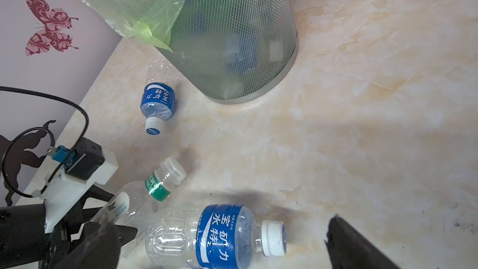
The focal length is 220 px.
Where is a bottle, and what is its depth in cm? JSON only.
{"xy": [215, 238], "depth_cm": 22.7}
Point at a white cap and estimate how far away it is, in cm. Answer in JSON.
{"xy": [274, 234], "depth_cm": 22.3}
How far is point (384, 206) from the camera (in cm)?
22.7
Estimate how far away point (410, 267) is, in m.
0.197
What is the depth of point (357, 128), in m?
0.275
